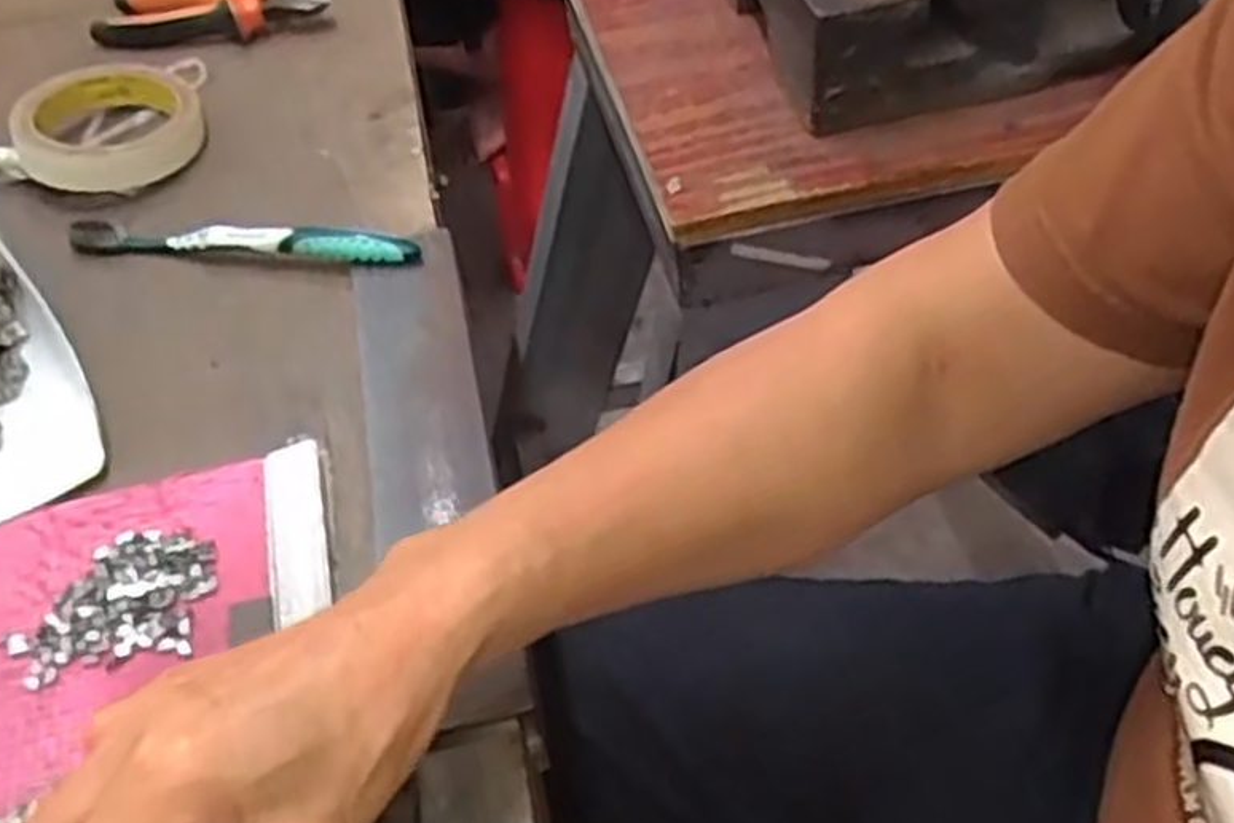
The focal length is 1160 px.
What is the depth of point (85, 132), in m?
0.63
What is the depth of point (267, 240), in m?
0.56
